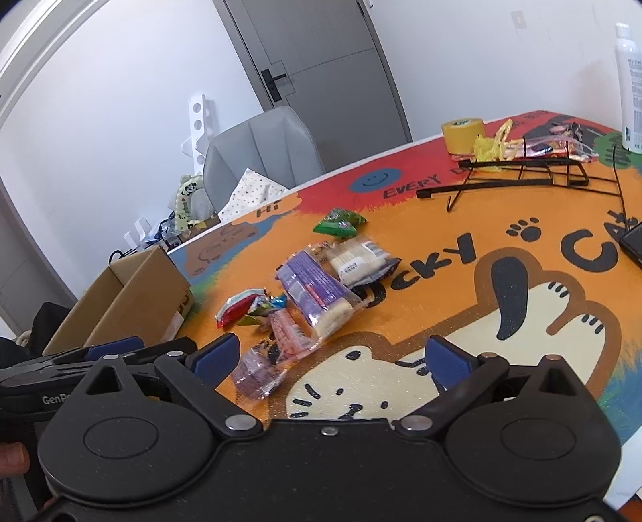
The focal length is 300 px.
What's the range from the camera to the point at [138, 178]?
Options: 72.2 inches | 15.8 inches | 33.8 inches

72.2 inches

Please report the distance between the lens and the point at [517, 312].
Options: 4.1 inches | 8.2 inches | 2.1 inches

8.2 inches

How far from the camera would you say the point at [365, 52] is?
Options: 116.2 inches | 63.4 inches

63.4 inches

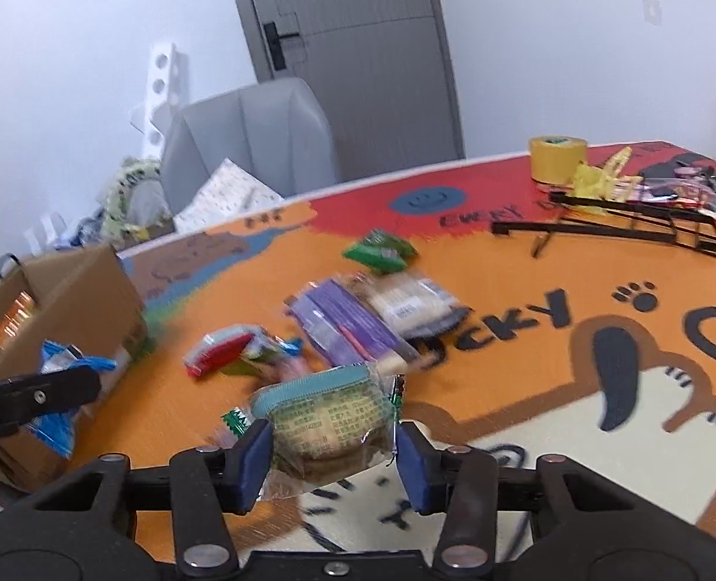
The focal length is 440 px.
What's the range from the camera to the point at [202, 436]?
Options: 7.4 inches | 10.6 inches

10.6 inches

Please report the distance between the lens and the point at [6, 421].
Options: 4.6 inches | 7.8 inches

4.6 inches

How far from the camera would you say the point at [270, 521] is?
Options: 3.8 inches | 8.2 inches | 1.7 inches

8.2 inches

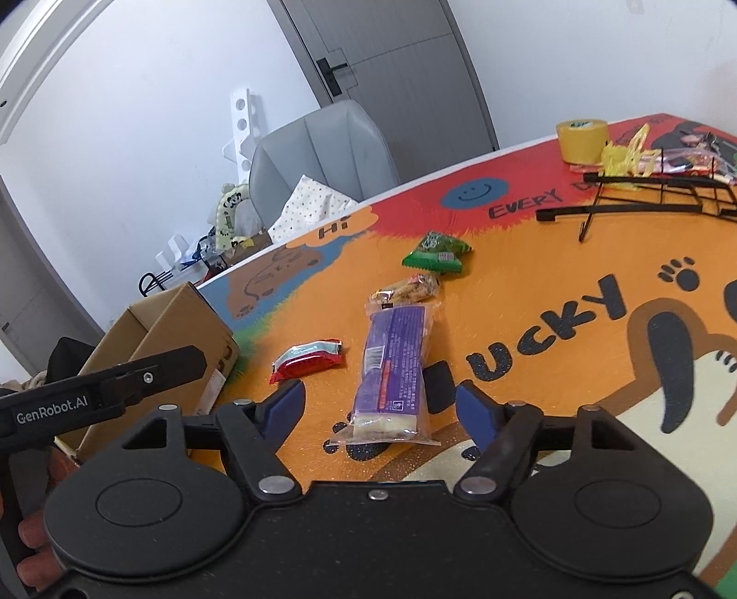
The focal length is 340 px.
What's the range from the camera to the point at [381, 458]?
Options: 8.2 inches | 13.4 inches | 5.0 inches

8.2 inches

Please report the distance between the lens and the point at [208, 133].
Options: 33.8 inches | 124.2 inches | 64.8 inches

64.8 inches

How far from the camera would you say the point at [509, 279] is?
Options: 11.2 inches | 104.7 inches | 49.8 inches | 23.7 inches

11.2 inches

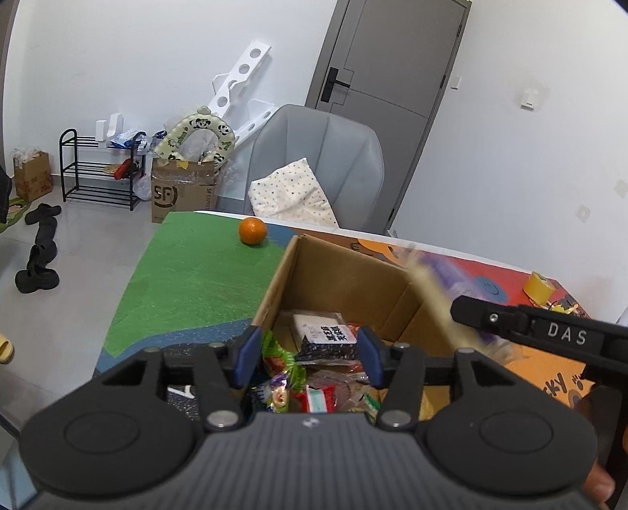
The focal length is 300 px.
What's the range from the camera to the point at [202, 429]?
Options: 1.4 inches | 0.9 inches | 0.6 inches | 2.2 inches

2.2 inches

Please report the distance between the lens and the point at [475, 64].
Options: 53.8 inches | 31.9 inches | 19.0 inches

53.8 inches

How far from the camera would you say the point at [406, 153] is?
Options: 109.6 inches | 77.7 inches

77.7 inches

